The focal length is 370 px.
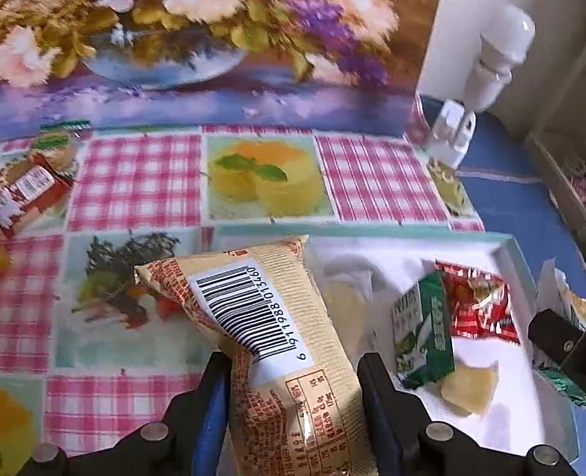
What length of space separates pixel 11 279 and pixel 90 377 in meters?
0.120

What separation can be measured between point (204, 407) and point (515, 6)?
599 mm

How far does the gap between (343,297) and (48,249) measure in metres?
0.250

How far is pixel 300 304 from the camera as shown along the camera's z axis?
0.344ft

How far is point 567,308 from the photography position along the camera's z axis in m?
0.147

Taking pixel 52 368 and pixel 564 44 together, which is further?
pixel 564 44

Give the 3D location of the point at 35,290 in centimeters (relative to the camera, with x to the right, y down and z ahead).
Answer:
(-21.1, 3.9, 24.7)

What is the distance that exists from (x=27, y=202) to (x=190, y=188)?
156 millimetres

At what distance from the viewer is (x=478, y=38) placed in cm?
44.3

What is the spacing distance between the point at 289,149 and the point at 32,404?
340 mm

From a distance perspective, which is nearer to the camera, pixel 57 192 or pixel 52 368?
pixel 52 368

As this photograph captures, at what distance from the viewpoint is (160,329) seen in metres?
0.253

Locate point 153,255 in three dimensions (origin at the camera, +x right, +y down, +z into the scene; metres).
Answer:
(-0.114, 0.013, 0.287)

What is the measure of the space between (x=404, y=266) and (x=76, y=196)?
1.024ft

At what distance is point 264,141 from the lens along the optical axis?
0.388 meters

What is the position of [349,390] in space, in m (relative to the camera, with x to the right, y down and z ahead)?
(0.016, 0.041, 0.094)

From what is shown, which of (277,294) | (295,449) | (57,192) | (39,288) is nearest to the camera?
(295,449)

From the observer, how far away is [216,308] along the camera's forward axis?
100mm

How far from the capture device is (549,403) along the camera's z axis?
0.834 feet

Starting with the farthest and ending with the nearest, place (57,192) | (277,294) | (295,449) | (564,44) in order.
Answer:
(564,44) → (57,192) → (277,294) → (295,449)

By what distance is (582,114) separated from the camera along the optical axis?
56.0cm

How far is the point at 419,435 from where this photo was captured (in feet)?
0.226

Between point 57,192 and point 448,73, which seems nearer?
point 57,192
